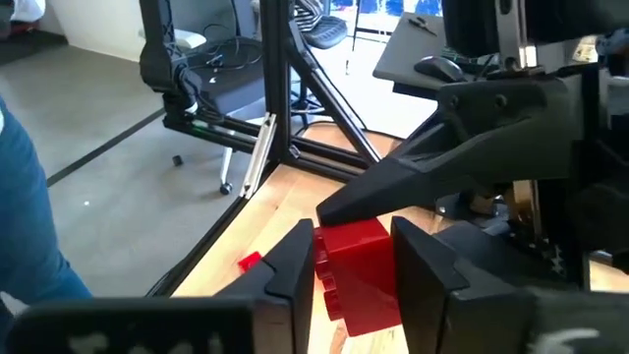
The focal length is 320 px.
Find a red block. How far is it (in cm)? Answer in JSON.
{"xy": [355, 266], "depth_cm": 9.3}
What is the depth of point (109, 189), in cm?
169.5
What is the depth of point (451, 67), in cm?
77.6
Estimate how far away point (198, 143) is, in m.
2.037
